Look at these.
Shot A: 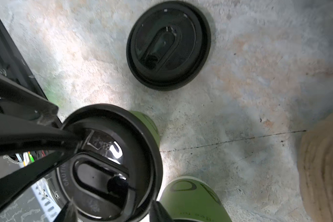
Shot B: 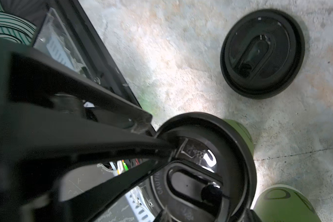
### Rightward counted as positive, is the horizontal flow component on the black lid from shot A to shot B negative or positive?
positive

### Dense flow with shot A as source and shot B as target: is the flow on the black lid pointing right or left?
right

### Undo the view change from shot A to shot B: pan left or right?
right

